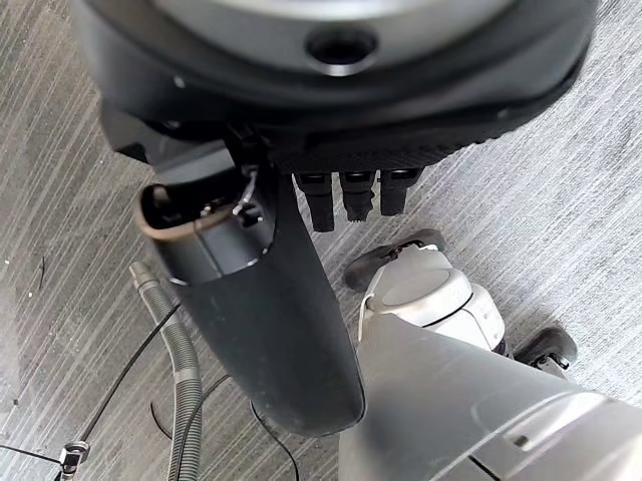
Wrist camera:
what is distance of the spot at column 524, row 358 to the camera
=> 530 millimetres
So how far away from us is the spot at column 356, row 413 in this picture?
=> 113 millimetres
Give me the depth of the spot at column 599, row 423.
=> 83 millimetres
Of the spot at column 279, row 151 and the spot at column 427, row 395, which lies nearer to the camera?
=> The spot at column 279, row 151
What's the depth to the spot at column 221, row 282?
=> 72 millimetres
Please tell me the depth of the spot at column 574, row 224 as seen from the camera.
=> 510 millimetres
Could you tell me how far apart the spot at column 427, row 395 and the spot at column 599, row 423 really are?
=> 56 millimetres
